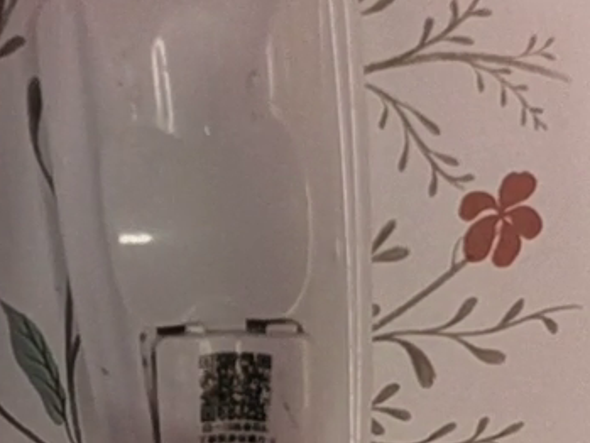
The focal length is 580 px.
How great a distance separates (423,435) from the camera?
116 mm

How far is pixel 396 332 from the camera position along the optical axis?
109 mm

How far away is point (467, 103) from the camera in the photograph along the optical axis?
99mm

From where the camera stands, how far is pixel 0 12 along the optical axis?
8.8 cm

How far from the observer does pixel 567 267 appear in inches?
4.27

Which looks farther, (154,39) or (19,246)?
(19,246)

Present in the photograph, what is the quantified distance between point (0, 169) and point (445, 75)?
81 millimetres

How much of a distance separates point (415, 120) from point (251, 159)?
0.034 metres

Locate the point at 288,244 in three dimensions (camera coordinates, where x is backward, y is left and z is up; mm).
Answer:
(-85, 1, -3)

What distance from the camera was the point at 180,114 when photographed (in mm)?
79

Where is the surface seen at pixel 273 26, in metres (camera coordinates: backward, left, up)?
(-0.080, 0.003, 0.028)

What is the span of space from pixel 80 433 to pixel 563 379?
0.106 m

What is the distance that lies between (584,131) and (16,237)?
0.109m

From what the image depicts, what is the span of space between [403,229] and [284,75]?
0.124 ft

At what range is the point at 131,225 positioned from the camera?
0.081 meters

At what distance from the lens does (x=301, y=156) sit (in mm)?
84

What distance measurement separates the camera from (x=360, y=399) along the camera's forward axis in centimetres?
11.2

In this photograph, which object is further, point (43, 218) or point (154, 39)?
point (43, 218)

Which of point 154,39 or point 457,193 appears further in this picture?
point 457,193

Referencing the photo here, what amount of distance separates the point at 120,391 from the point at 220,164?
0.178ft

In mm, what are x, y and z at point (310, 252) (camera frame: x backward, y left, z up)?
(-88, -2, -5)
